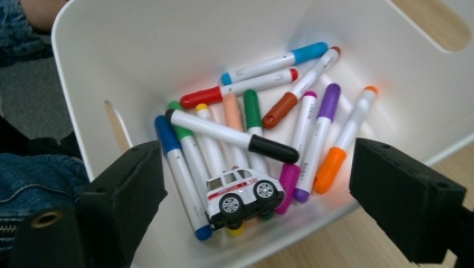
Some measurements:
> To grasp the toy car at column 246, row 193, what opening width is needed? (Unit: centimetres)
5.8 cm
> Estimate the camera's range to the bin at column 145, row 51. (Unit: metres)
0.204 m
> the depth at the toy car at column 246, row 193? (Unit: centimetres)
18.8 cm
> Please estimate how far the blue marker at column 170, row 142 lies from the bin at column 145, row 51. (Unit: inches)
3.3 in
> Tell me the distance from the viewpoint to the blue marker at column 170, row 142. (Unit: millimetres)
232 mm
